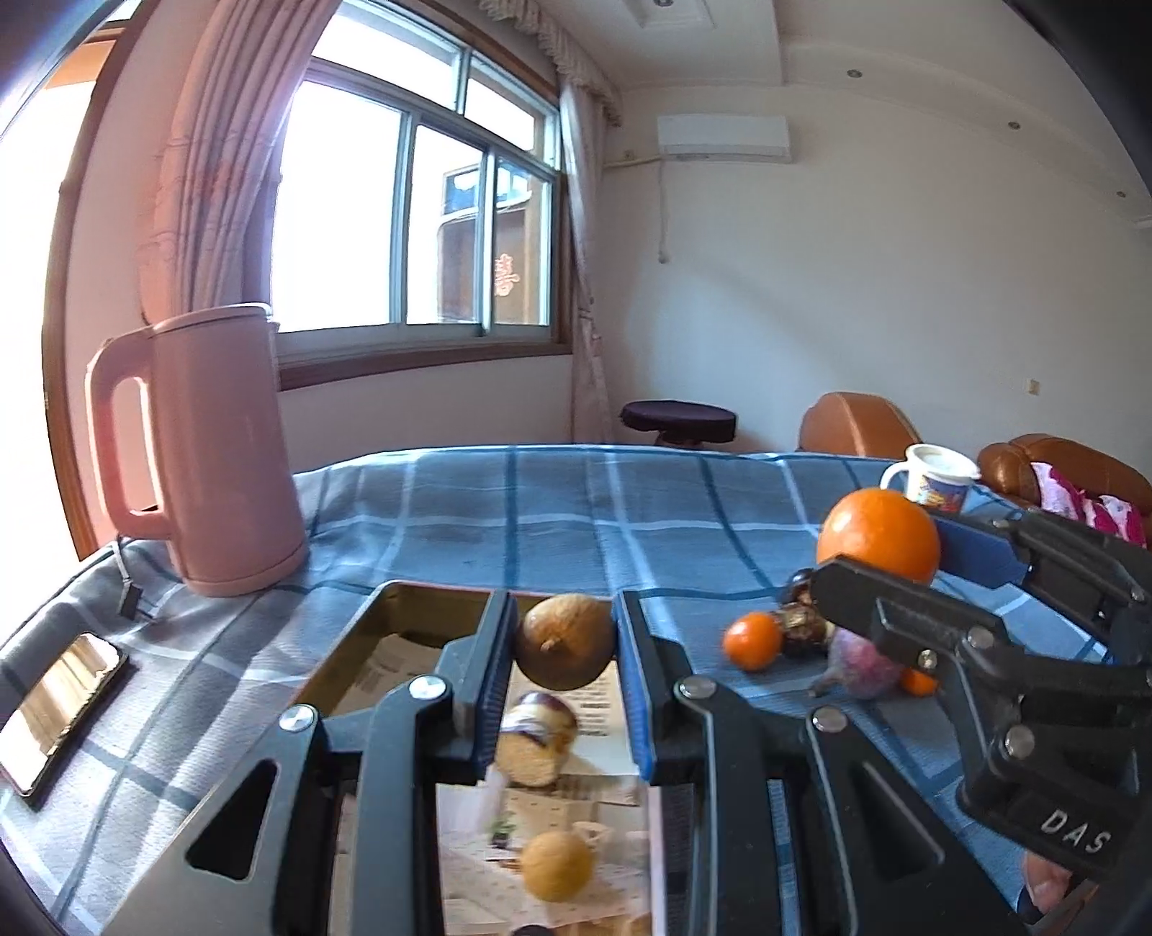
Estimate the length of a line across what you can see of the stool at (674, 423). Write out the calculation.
True size ≈ 58.5 cm
Opposite edges: (619, 417), (736, 431)
Size in the image = √((736 - 619)² + (431 - 417)²) = 118 px
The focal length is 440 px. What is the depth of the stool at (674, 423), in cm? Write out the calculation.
Distance from the camera = focal length × true size / size in the image = 440 × 58.5 / 118 = 218.1 cm
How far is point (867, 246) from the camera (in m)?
1.722
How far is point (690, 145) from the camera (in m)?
1.863
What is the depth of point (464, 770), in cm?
6.6
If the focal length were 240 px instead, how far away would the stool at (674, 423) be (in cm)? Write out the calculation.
Distance from the camera = focal length × true size / size in the image = 240 × 58.5 / 118 = 119.0 cm
